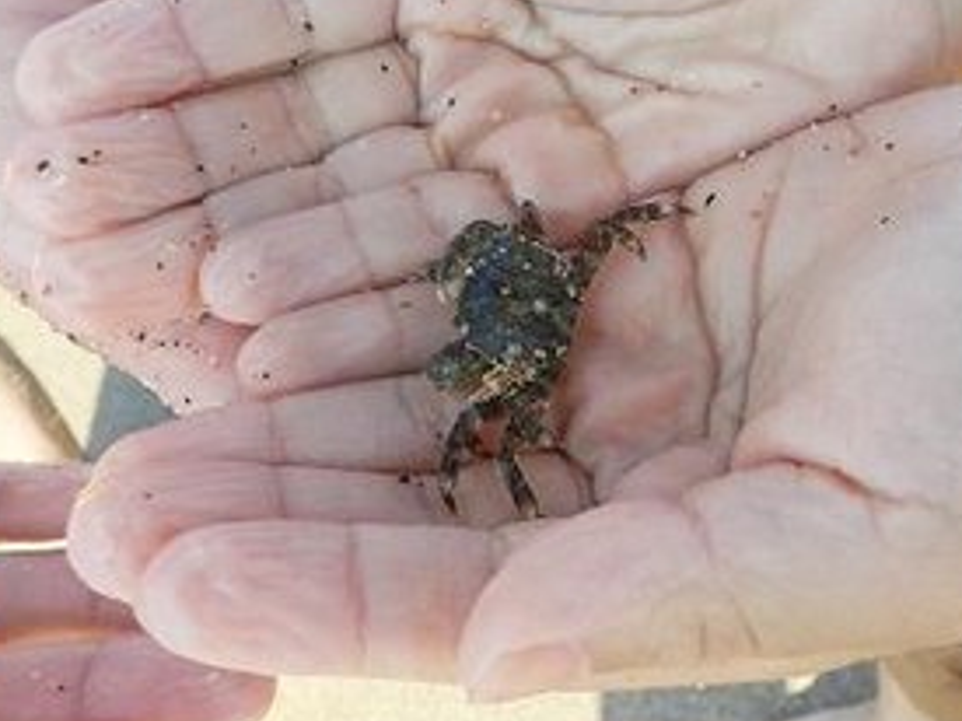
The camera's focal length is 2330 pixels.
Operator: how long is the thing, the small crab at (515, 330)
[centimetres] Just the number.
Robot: 3.6
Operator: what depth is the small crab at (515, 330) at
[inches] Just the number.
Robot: 10.4
